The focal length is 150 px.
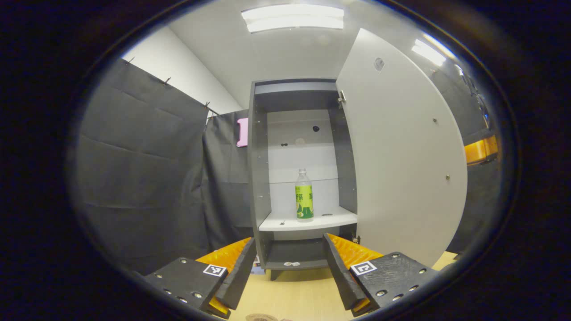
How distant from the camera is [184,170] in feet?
3.122

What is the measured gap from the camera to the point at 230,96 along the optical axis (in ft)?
8.865

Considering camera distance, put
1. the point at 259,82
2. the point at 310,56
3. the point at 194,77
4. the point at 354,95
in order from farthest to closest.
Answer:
the point at 310,56 → the point at 194,77 → the point at 259,82 → the point at 354,95

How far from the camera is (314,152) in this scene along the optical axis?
757mm

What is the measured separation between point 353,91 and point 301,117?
448 mm

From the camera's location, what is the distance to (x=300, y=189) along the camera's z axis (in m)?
0.498

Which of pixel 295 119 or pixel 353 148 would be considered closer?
pixel 353 148

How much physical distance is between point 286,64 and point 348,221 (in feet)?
9.098

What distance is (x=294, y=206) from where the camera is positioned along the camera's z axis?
706mm

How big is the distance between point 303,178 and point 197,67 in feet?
8.760

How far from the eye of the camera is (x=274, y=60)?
1901mm

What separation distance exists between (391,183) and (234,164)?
3.707 ft

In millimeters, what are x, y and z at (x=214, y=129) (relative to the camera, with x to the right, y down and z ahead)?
(-723, -376, 1306)

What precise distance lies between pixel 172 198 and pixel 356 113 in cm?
121.7

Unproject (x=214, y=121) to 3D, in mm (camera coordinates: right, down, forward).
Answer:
(-765, -494, 1351)

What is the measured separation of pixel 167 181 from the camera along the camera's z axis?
0.767 metres

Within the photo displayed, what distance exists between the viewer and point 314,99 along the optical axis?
633mm

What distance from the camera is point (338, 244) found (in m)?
0.115

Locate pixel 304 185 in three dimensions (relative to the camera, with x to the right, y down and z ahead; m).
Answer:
(0.068, 0.098, 0.499)

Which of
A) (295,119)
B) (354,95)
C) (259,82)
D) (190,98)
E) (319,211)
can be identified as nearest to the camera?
(354,95)

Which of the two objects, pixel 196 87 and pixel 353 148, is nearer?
pixel 353 148

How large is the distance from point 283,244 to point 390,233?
56.1 cm

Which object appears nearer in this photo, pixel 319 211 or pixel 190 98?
pixel 319 211
